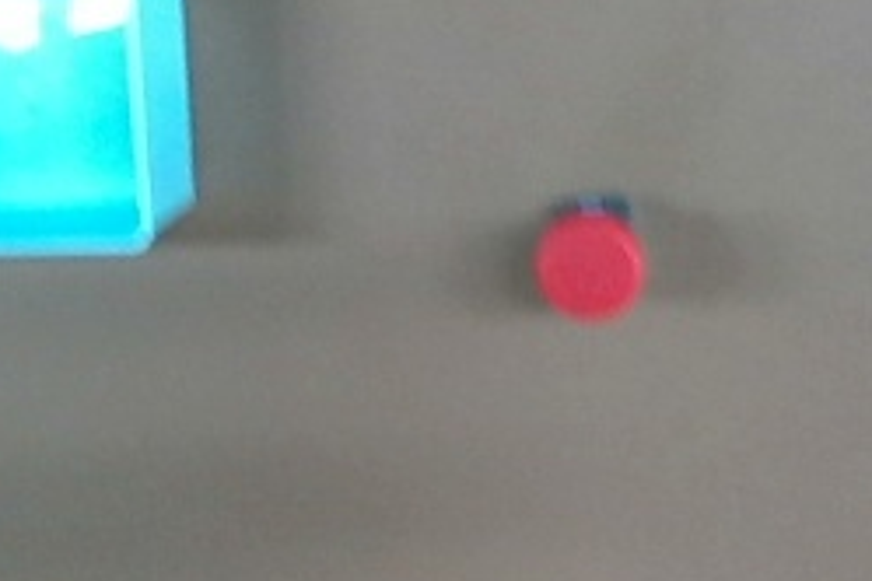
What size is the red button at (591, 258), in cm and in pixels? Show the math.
Real size ≈ 3.9 cm
Opposite edges: (591, 211), (591, 320)
Size in the image = 320 - 211 = 109 px
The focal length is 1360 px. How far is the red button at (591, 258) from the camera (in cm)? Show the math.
Depth = focal length * real size / size in the image = 1360 * 3.9 / 109 = 48.7 cm
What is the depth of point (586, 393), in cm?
56.6
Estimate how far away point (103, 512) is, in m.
0.572
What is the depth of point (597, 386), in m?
0.566
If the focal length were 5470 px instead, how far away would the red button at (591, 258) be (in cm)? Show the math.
Depth = focal length * real size / size in the image = 5470 * 3.9 / 109 = 195.7 cm
